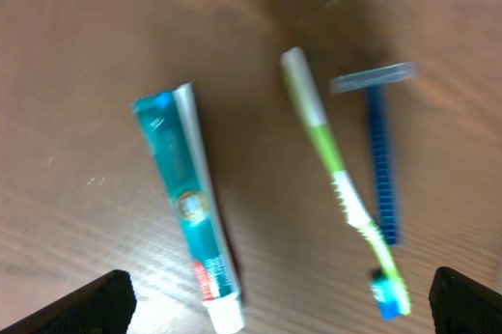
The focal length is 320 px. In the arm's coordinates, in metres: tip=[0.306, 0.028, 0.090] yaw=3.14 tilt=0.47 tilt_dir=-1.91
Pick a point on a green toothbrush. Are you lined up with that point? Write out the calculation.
Green toothbrush: pixel (391, 295)
Spot straight below the gripper: (245, 225)
Error right in the image ≈ 0.095 m
Error up in the image ≈ -0.047 m
Image right, in the arm's axes = (cos(yaw), sin(yaw)) = (cos(3.14), sin(3.14)) = (-1.000, 0.002)
Image up, in the arm's axes = (-sin(yaw), cos(yaw)) = (-0.002, -1.000)
Move = error right × image right + error up × image up = 0.095 × (-1.000, 0.002) + (-0.047) × (-0.002, -1.000) = (-0.095, 0.047) m
Target = tip + move = (0.306, 0.028) + (-0.095, 0.047) = (0.211, 0.075) m
Length of the move = √((-0.095)² + 0.047²) = 0.106 m
Lined up (within 0.02 m)? 0.106 ≥ 0.02, so no
